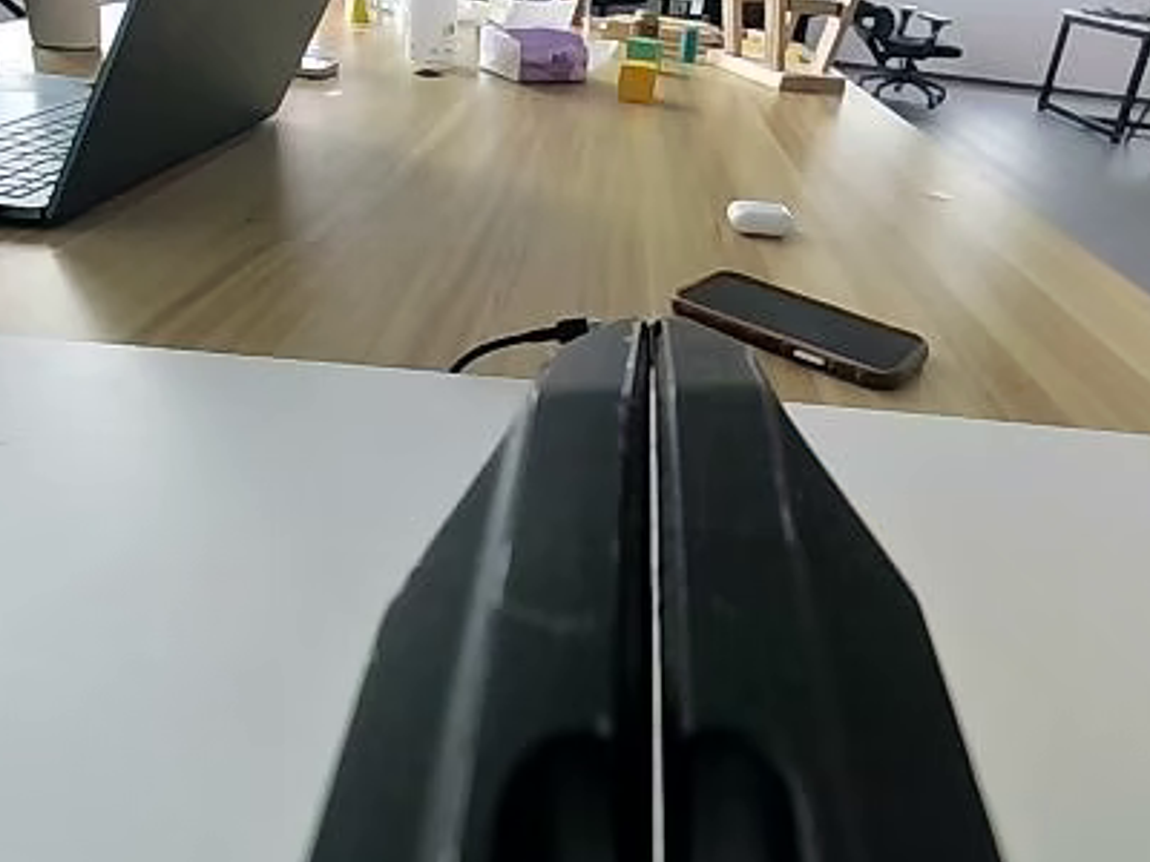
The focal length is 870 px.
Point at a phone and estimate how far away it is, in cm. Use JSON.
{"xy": [797, 331], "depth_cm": 52.9}
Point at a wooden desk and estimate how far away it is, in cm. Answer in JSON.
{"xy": [421, 214], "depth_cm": 66.0}
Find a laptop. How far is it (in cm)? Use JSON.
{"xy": [133, 30], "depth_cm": 49.9}
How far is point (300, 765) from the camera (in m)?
0.23
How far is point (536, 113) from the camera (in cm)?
109.2
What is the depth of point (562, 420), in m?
0.07
